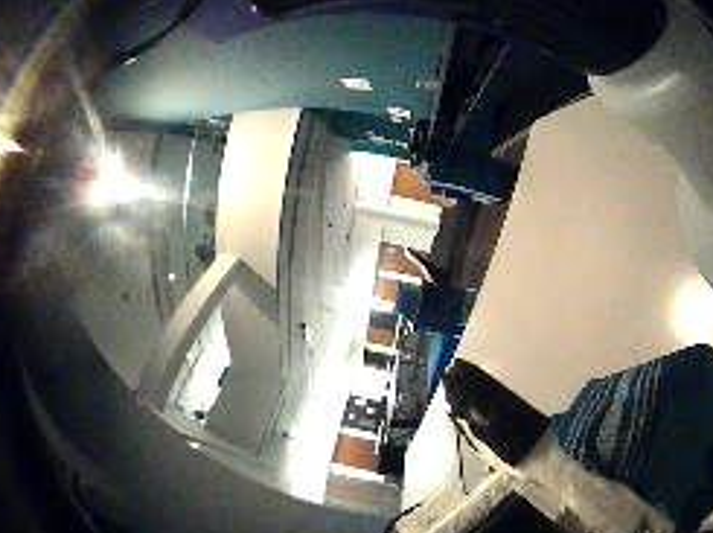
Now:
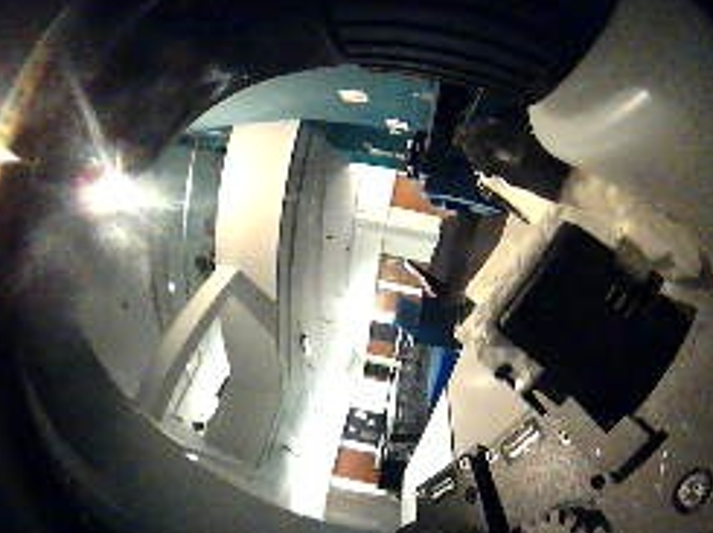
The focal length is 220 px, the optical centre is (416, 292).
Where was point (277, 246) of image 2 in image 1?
[278, 234]
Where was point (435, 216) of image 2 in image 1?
[434, 205]
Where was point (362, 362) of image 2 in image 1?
[361, 350]
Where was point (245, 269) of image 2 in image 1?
[245, 257]
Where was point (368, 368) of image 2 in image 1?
[367, 356]
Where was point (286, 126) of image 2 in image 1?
[287, 115]
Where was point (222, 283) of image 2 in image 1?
[223, 272]
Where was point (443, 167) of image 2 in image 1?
[446, 156]
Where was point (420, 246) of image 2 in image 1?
[420, 234]
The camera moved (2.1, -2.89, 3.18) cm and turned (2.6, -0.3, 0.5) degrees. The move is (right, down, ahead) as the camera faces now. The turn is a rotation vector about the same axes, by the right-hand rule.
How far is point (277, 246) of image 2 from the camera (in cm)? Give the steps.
In image 1: (278, 234)
Lens distortion: too large to triangulate
Depth ≈ 323.2 cm
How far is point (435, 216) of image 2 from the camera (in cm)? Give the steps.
In image 1: (434, 205)
Lens distortion: small
With the camera's turn undone = (434, 205) rotated by (-2.6, 0.3, -0.5) degrees = (434, 216)
Disparity in x = 434 - 435 = -1 px, too small to triangulate
Depth ≈ 598.8 cm
